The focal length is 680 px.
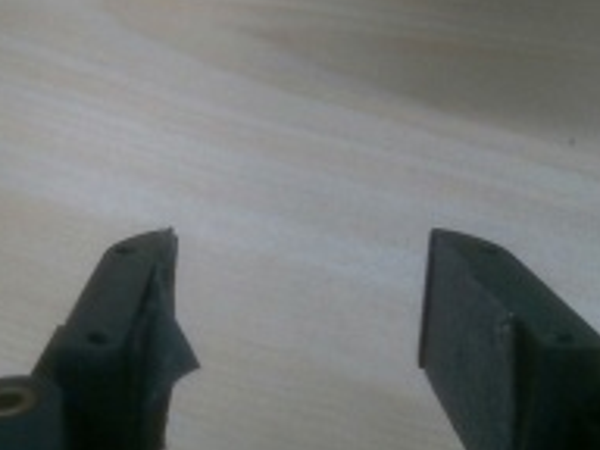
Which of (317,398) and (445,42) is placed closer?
(317,398)

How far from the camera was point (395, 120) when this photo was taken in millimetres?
181

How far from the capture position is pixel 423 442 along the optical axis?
0.511ft

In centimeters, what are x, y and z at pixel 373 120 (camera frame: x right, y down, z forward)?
(1.9, -2.7, 18.1)

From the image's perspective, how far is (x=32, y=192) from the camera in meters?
0.178

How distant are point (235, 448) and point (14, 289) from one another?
71 mm

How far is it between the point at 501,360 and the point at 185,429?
97mm

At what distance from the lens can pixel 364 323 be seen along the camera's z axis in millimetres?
165

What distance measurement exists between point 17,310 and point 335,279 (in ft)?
0.269

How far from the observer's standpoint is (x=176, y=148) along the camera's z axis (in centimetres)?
18.1

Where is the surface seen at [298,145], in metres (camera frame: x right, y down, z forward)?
(-0.001, -0.021, 0.180)

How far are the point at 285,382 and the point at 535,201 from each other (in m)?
0.076

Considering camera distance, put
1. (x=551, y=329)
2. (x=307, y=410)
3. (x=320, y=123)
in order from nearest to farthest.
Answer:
(x=551, y=329) → (x=307, y=410) → (x=320, y=123)

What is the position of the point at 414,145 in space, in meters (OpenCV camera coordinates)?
(0.029, -0.020, 0.179)

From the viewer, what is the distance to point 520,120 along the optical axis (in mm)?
179

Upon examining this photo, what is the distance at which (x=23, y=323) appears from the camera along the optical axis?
167 mm

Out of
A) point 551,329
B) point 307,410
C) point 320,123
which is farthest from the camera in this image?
point 320,123

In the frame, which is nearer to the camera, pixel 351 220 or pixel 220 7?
pixel 351 220

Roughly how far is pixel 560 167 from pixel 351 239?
0.055 meters

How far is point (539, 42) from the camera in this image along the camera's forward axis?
7.32 inches

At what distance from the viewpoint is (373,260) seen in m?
0.170

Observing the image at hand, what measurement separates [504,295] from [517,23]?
12.4cm
